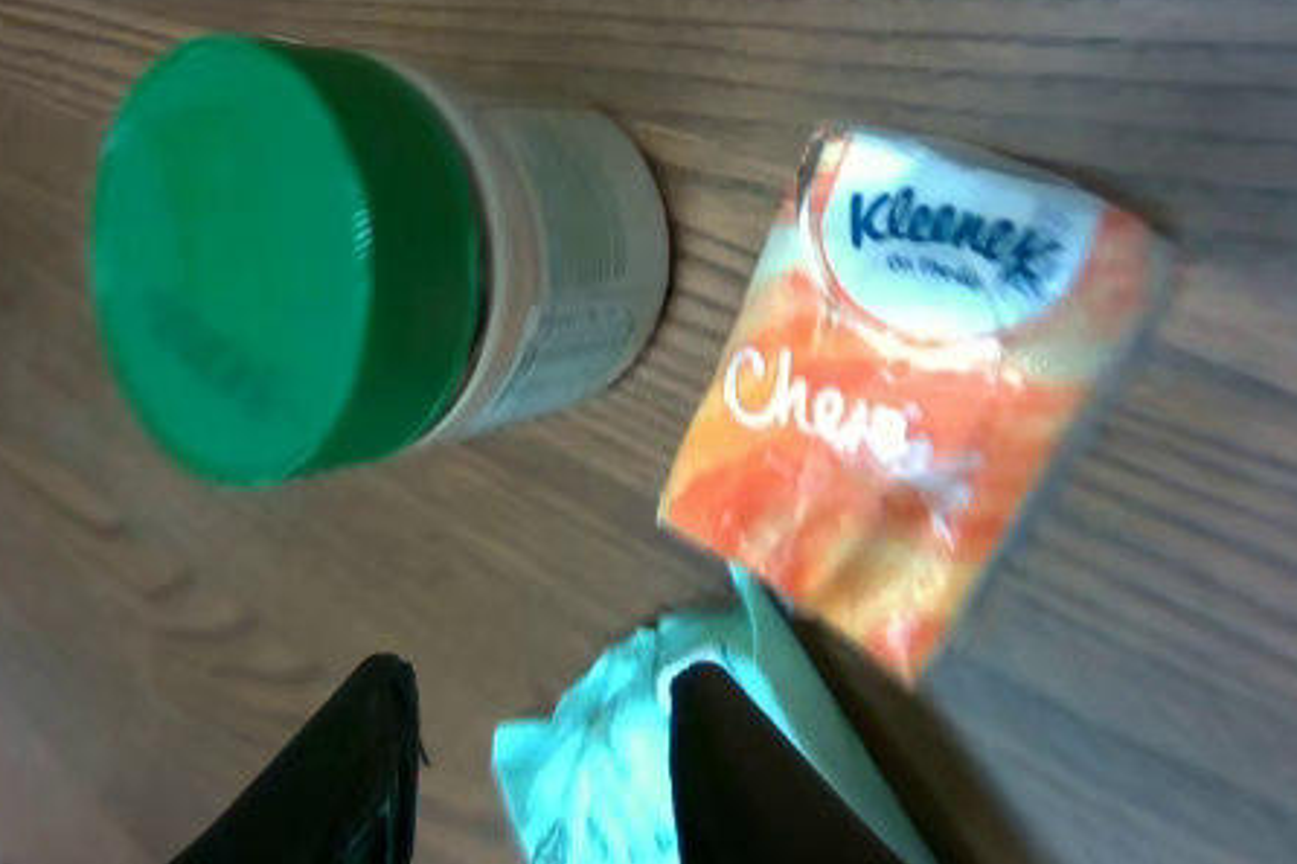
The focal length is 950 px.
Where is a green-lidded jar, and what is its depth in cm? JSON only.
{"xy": [286, 248], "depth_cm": 12.9}
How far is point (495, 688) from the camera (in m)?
0.229
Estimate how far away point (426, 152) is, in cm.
13.2
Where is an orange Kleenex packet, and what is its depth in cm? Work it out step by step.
Location: (911, 423)
Edge pixels: (765, 574), (1021, 168)
Apparent size = sqrt((1021 - 765)**2 + (574 - 168)**2) = 480 px
True size ~ 7.3 cm
Depth = focal length * true size / apparent size = 950 * 7.3 / 480 = 14.4 cm
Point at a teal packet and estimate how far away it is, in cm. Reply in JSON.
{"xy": [594, 711], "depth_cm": 19.6}
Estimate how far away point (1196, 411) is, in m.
0.141
